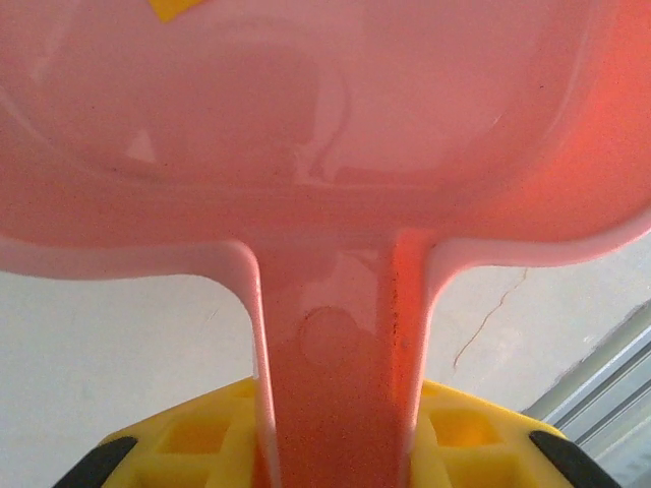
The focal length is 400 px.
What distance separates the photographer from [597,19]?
8.4cm

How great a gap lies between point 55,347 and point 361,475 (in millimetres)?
113

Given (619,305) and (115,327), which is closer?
(115,327)

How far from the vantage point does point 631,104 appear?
0.07 meters

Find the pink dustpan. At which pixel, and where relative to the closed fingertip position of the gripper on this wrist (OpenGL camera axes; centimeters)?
(305, 153), offset (-0.6, 5.5, 0.5)

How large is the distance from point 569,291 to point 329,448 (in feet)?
0.47

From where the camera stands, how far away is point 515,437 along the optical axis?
6.1 centimetres

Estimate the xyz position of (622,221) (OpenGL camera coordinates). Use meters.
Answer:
(0.048, 0.004, -0.064)

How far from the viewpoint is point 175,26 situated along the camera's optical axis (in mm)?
82

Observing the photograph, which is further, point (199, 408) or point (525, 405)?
point (525, 405)

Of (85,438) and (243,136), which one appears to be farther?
(85,438)

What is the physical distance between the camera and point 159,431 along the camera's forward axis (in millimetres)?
64

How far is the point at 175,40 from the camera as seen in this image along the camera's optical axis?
82 mm

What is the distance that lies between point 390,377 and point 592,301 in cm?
14.9

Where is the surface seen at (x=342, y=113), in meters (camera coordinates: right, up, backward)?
(0.004, 0.029, -0.088)

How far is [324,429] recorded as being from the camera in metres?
0.06

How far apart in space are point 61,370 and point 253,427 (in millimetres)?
96

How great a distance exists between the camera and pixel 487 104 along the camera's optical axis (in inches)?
3.55
